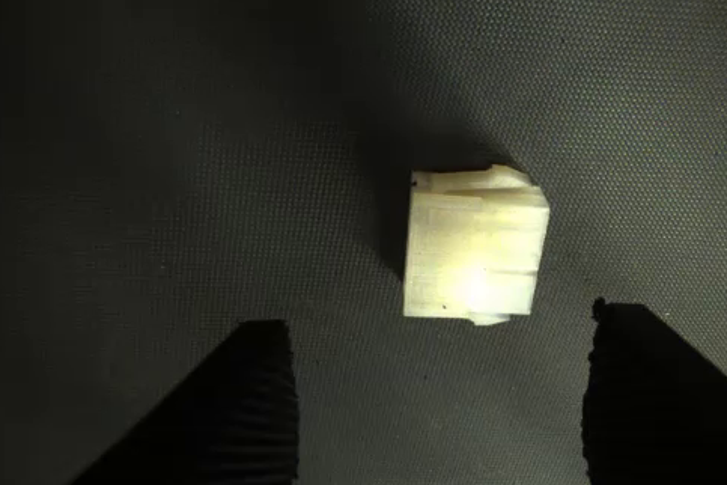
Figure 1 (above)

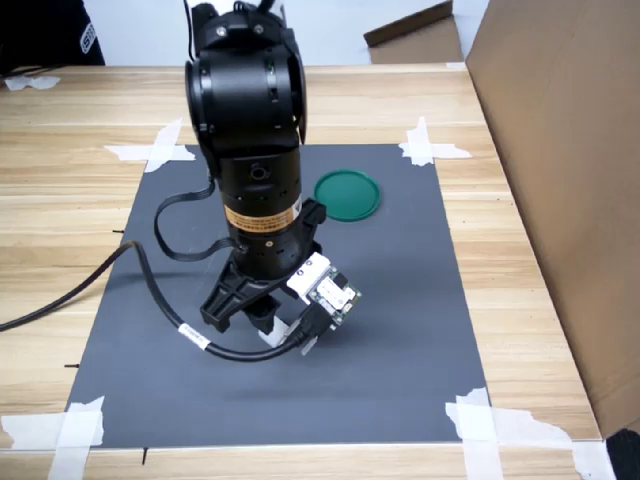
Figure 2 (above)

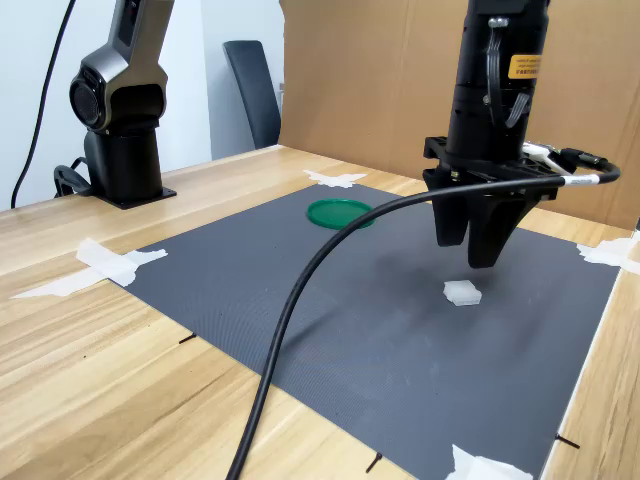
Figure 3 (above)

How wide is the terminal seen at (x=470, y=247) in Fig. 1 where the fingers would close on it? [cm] Approx. 2.4 cm.
